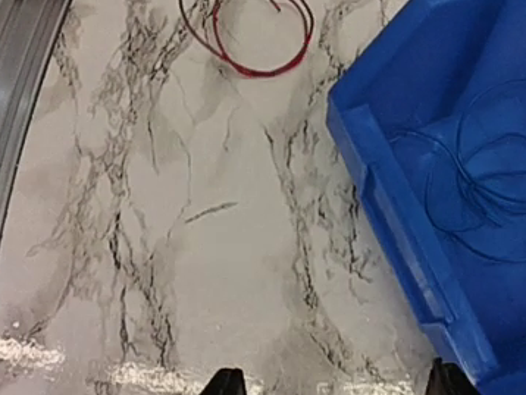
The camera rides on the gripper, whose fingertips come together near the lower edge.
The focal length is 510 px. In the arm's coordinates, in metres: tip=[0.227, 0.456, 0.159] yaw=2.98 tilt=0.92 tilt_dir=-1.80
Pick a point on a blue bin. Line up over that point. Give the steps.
Blue bin: at (516, 43)
Where the gripper would land: (312, 378)
Gap right in the picture ≈ 0.096 m
Gap up in the picture ≈ 0.149 m
Picture right, in the arm's axes = (cos(yaw), sin(yaw)) = (cos(2.98), sin(2.98)) = (-0.987, 0.161)
Picture up, in the arm's axes = (-sin(yaw), cos(yaw)) = (-0.161, -0.987)
Move = gap right · picture right + gap up · picture up = 0.096 · (-0.987, 0.161) + 0.149 · (-0.161, -0.987) = (-0.119, -0.132) m
New position = tip + move = (0.227, 0.456) + (-0.119, -0.132) = (0.108, 0.324) m
Distance to move = √((-0.119)² + (-0.132)²) = 0.178 m
Lined up already (within 0.02 m)? 0.178 ≥ 0.02, so no
